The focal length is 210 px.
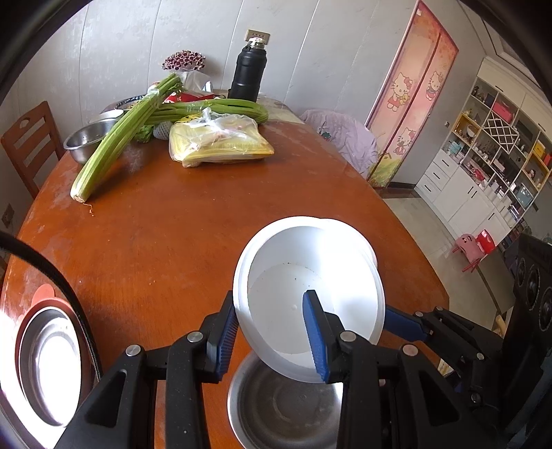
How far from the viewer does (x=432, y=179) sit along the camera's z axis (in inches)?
89.20

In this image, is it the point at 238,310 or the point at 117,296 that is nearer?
the point at 238,310

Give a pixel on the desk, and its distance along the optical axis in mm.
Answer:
(166, 242), 263 mm

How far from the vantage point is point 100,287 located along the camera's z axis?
0.19m

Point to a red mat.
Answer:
[43, 293]

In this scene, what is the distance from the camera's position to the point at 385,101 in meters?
1.25

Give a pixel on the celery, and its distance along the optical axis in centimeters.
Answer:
[121,138], 29.1 centimeters

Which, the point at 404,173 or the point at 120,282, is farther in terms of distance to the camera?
the point at 404,173

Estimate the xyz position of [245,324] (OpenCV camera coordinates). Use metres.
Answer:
(-0.015, 0.042, 0.102)

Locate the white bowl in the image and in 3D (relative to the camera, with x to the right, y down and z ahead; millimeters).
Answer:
(282, 305), at (6, 47, 151)

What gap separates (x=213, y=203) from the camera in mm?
331

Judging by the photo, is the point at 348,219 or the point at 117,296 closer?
the point at 117,296

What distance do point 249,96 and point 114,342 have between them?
2.482 feet

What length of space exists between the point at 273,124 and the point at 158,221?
21.29 inches

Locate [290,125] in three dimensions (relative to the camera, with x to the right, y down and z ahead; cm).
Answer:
(5.9, -41.6, 67.8)

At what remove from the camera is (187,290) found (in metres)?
0.23

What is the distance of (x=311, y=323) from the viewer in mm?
97

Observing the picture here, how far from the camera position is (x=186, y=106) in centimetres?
41.8

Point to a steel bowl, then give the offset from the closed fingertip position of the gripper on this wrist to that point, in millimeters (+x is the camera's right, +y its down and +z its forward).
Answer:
(279, 411), offset (6, 138, 34)

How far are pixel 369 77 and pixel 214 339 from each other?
1.69 meters

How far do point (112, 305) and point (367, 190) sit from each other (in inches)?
22.45

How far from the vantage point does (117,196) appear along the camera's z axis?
0.29 metres

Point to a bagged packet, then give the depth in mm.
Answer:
[221,142], 374 mm
